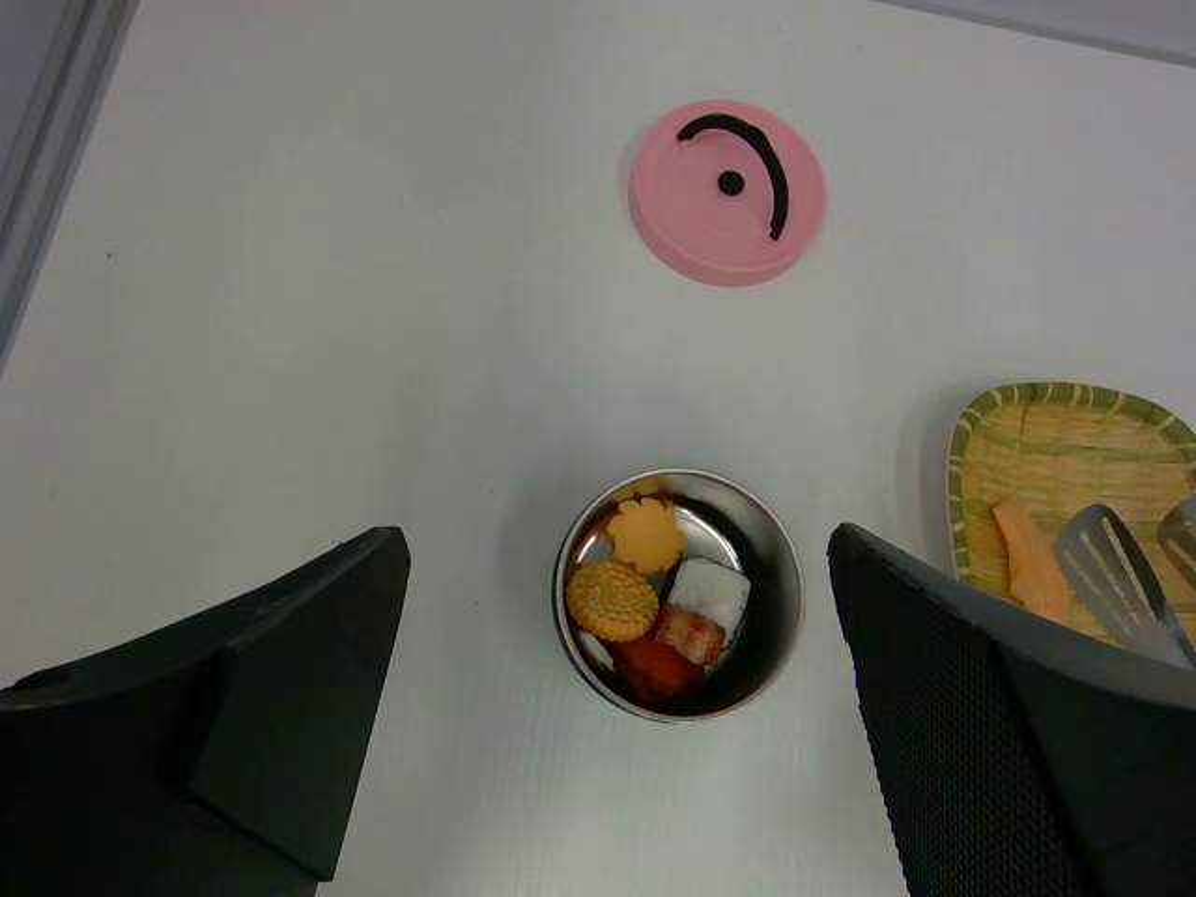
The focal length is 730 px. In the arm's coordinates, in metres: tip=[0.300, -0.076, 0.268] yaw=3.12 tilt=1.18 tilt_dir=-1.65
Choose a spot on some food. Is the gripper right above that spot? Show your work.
Food: pixel (649, 542)
Going straight down, the gripper lands at: (556, 617)
Error right in the image ≈ 0.048 m
Error up in the image ≈ 0.041 m
Image right, in the arm's axes = (cos(yaw), sin(yaw)) = (cos(3.12), sin(3.12)) = (-1.000, 0.022)
Image up, in the arm's axes = (-sin(yaw), cos(yaw)) = (-0.022, -1.000)
Move = error right * image right + error up * image up = 0.048 * (-1.000, 0.022) + 0.041 * (-0.022, -1.000) = (-0.049, -0.040) m
Target = tip + move = (0.300, -0.076) + (-0.049, -0.040) = (0.251, -0.116) m
Distance to move = sqrt((-0.049)^2 + (-0.040)^2) = 0.063 m
Lined up (within 0.02 m)? 0.063 >= 0.02, so no
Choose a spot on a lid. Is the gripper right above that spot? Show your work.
Lid: pixel (729, 187)
Going straight down, the gripper lands at: (556, 617)
Error right in the image ≈ 0.100 m
Error up in the image ≈ 0.261 m
Image right, in the arm's axes = (cos(yaw), sin(yaw)) = (cos(3.12), sin(3.12)) = (-1.000, 0.022)
Image up, in the arm's axes = (-sin(yaw), cos(yaw)) = (-0.022, -1.000)
Move = error right * image right + error up * image up = 0.100 * (-1.000, 0.022) + 0.261 * (-0.022, -1.000) = (-0.106, -0.259) m
Target = tip + move = (0.300, -0.076) + (-0.106, -0.259) = (0.194, -0.335) m
Distance to move = sqrt((-0.106)^2 + (-0.259)^2) = 0.280 m
Lined up (within 0.02 m)? 0.280 >= 0.02, so no
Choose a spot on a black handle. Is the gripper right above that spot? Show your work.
Black handle: pixel (707, 122)
Going straight down, the gripper lands at: (556, 617)
Error right in the image ≈ 0.087 m
Error up in the image ≈ 0.302 m
Image right, in the arm's axes = (cos(yaw), sin(yaw)) = (cos(3.12), sin(3.12)) = (-1.000, 0.022)
Image up, in the arm's axes = (-sin(yaw), cos(yaw)) = (-0.022, -1.000)
Move = error right * image right + error up * image up = 0.087 * (-1.000, 0.022) + 0.302 * (-0.022, -1.000) = (-0.094, -0.300) m
Target = tip + move = (0.300, -0.076) + (-0.094, -0.300) = (0.206, -0.376) m
Distance to move = sqrt((-0.094)^2 + (-0.300)^2) = 0.314 m
Lined up (within 0.02 m)? 0.314 >= 0.02, so no
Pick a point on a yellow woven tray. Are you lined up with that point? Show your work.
Yellow woven tray: pixel (1060, 447)
Going straight down, the gripper lands at: (556, 617)
Error right in the image ≈ 0.302 m
Error up in the image ≈ 0.106 m
Image right, in the arm's axes = (cos(yaw), sin(yaw)) = (cos(3.12), sin(3.12)) = (-1.000, 0.022)
Image up, in the arm's axes = (-sin(yaw), cos(yaw)) = (-0.022, -1.000)
Move = error right * image right + error up * image up = 0.302 * (-1.000, 0.022) + 0.106 * (-0.022, -1.000) = (-0.304, -0.099) m
Target = tip + move = (0.300, -0.076) + (-0.304, -0.099) = (-0.004, -0.175) m
Distance to move = sqrt((-0.304)^2 + (-0.099)^2) = 0.320 m
Lined up (within 0.02 m)? 0.320 >= 0.02, so no
